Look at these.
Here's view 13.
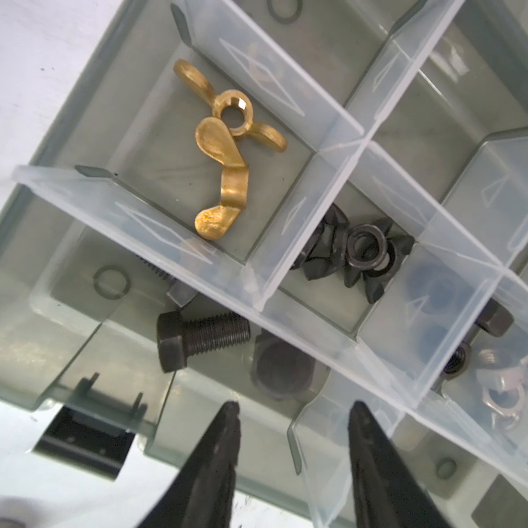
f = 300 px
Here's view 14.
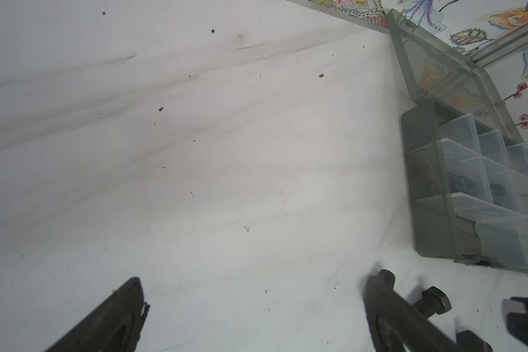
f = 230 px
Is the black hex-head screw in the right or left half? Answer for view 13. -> Left.
